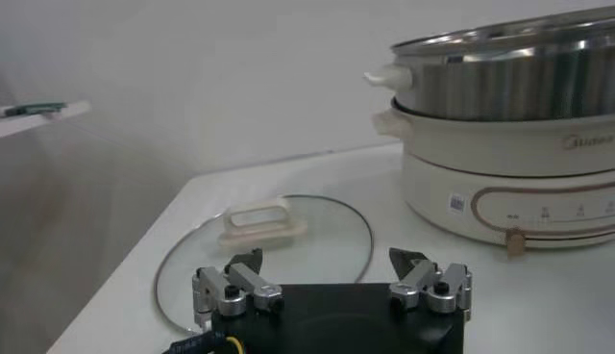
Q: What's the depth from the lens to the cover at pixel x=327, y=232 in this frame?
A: 43.2 centimeters
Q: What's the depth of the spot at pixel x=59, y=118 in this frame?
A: 48.4 centimeters
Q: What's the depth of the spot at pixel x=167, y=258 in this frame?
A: 43.4 centimeters
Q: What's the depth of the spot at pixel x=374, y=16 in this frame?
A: 60.8 centimeters
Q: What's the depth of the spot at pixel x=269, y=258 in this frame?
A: 40.2 centimeters
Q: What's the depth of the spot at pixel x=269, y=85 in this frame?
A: 65.9 centimeters
